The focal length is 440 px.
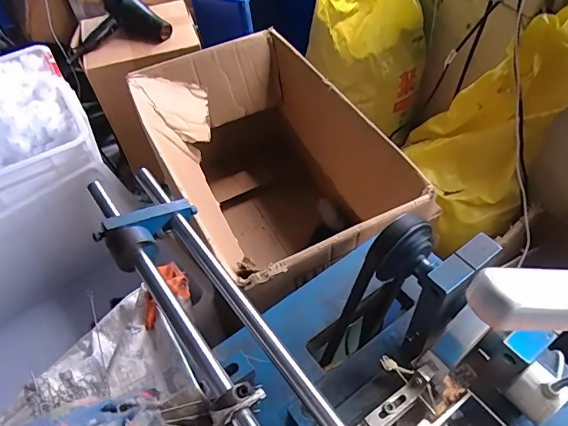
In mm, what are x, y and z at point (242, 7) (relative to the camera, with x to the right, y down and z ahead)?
(-110, -549, 1163)

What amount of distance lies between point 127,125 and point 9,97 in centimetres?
44.8

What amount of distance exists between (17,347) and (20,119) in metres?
0.469

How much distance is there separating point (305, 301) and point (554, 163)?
0.799m

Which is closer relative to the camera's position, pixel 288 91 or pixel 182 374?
pixel 182 374

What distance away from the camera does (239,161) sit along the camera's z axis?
1009 millimetres

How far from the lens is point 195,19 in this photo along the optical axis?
1.375 meters

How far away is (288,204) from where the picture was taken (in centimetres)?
96.6

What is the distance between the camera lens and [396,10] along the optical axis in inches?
36.69

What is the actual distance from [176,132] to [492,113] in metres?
0.669

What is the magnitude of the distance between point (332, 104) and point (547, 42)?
0.399 m

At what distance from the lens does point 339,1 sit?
0.971m

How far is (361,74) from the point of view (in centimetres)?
105.1

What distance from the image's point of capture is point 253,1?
3.855 feet

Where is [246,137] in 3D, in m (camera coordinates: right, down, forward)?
(-0.084, -0.170, 0.978)

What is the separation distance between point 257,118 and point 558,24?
1.884ft

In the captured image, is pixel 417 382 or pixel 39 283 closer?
pixel 417 382

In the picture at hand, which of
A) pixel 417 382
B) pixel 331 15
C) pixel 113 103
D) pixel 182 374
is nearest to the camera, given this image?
pixel 417 382

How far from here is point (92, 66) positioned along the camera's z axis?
1151mm

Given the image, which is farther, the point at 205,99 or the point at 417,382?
the point at 205,99

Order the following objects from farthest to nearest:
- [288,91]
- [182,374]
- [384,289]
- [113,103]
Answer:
[113,103], [288,91], [384,289], [182,374]

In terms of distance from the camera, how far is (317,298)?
1.567 ft

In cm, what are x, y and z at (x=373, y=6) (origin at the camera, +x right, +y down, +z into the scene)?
(18.8, -43.5, 91.7)
